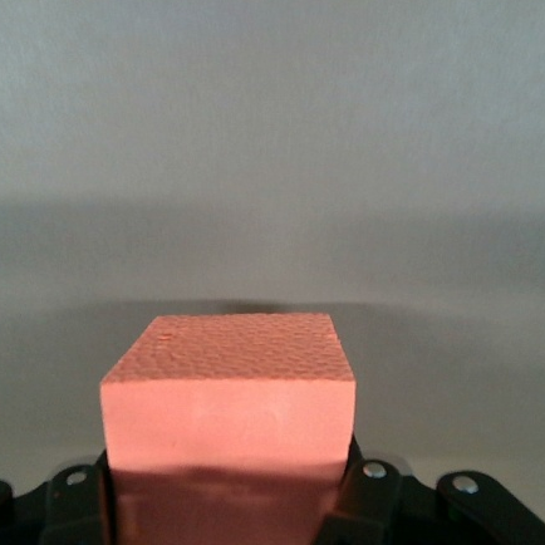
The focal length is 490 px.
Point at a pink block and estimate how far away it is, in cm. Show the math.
Position in the image: (230, 407)
Edges: (104, 429), (352, 429)
Size in the image = 352 - 104 = 248 px
True size ≈ 5.6 cm
Distance from the camera = focal length * true size / size in the image = 490 * 5.6 / 248 = 11.1 cm
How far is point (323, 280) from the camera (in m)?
0.21
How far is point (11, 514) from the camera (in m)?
0.10
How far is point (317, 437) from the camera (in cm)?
11.0
